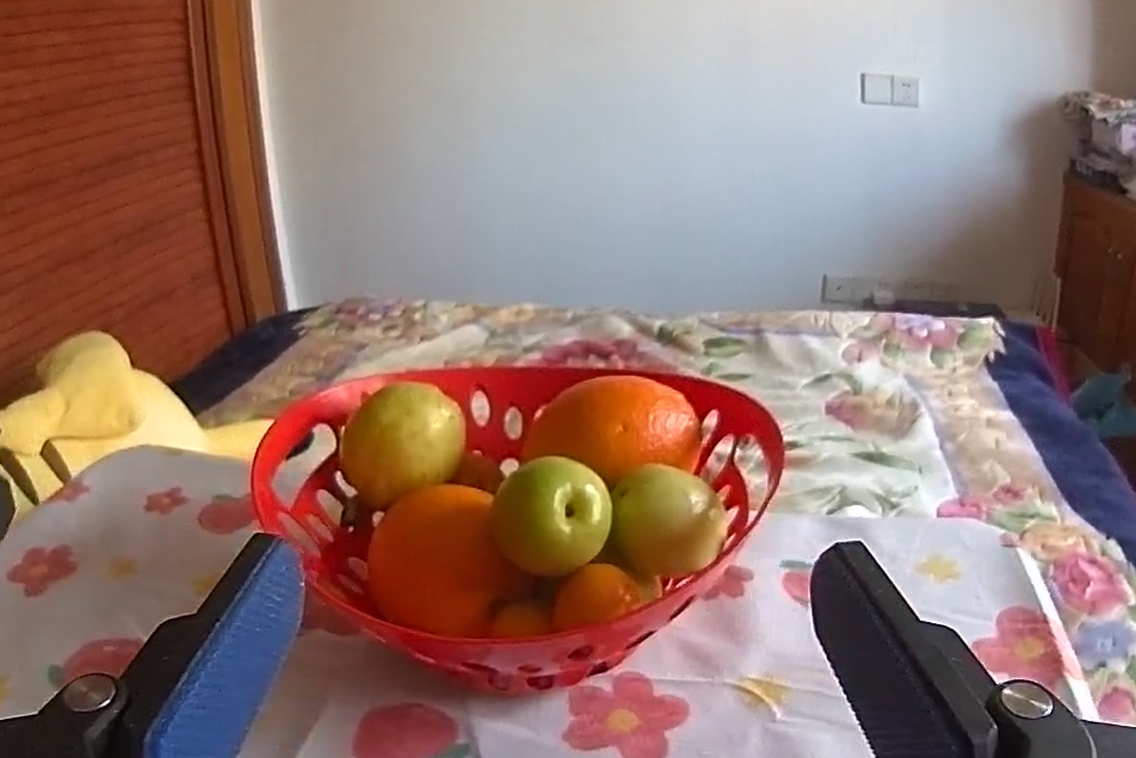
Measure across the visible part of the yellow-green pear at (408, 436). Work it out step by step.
Actual size ≈ 6.8 cm
Edge pixels: (340, 465), (463, 414)
Size in pixels = √((463 - 340)² + (465 - 414)²) = 133 px
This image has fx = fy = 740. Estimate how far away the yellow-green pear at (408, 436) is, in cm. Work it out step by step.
Depth = focal length × actual size / size in pixels = 740 × 6.8 / 133 = 37.8 cm
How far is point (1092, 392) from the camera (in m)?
1.384
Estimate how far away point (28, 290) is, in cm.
83.6
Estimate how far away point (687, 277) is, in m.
2.169
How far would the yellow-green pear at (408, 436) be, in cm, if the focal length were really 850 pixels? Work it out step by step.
Depth = focal length × actual size / size in pixels = 850 × 6.8 / 133 = 43.5 cm
